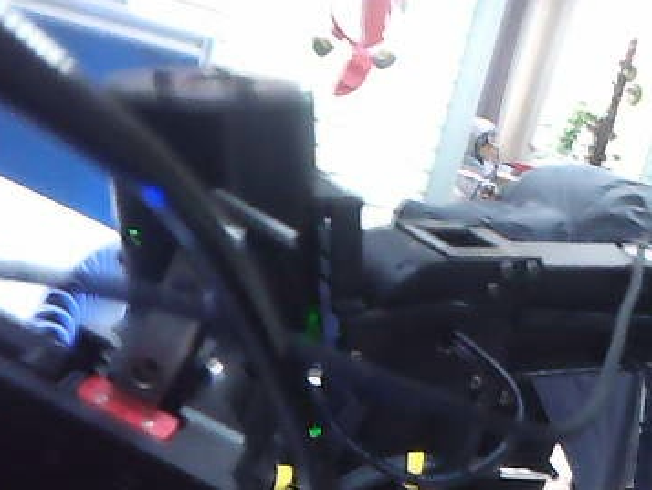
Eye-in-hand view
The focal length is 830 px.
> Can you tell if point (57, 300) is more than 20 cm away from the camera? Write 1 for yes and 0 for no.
1
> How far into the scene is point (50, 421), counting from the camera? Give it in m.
approximately 0.17 m
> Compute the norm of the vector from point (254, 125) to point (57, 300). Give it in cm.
approximately 27 cm
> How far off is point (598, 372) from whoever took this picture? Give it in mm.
approximately 298 mm
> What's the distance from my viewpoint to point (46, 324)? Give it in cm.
approximately 46 cm
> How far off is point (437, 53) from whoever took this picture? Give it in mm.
approximately 1854 mm
